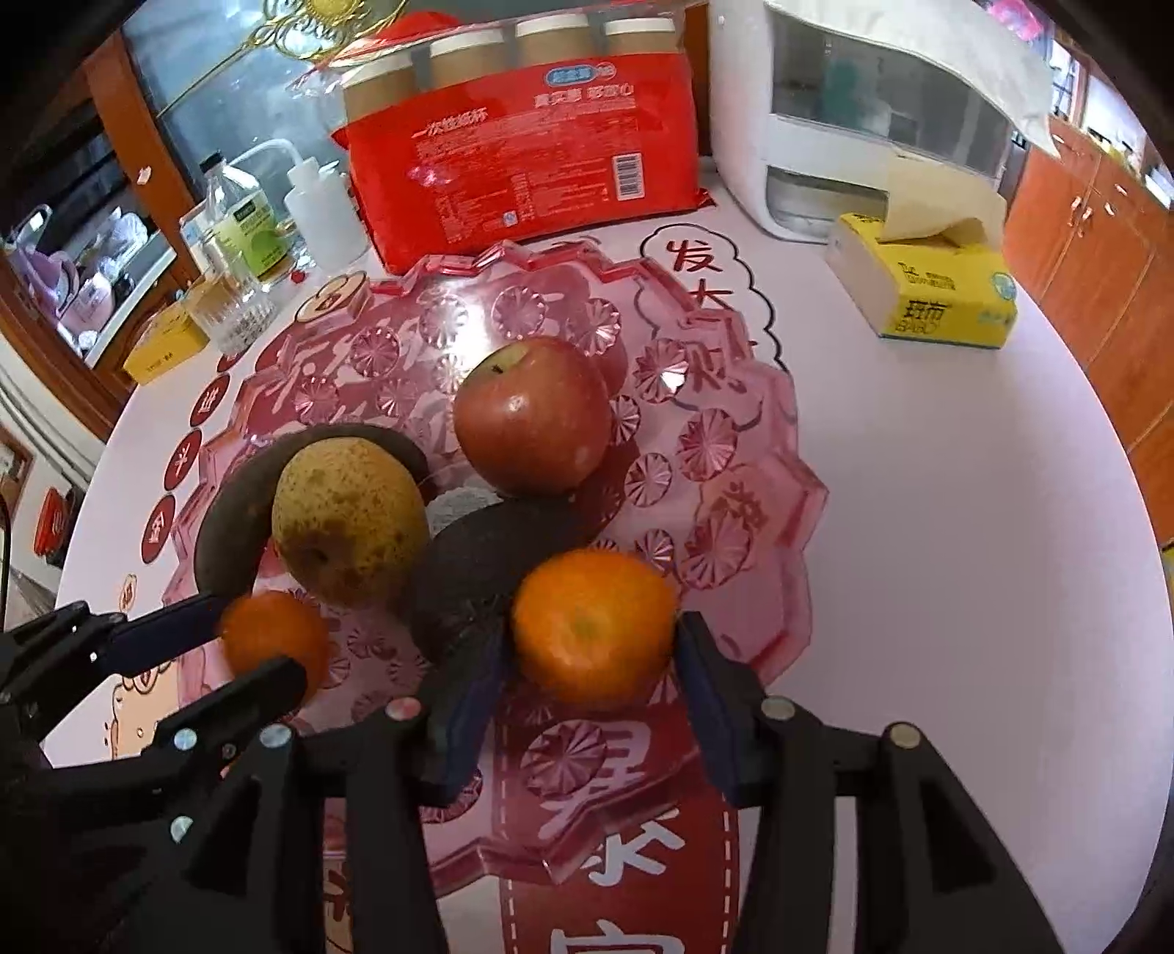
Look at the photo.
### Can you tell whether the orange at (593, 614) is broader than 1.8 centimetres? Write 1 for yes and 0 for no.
1

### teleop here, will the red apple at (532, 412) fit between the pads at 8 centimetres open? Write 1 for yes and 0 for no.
1

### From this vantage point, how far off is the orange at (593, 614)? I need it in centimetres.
10.3 centimetres.

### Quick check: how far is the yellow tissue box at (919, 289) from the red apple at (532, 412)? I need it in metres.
0.252 metres.

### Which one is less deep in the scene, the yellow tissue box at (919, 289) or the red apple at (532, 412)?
The red apple.

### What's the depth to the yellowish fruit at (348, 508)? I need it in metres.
0.143 metres.

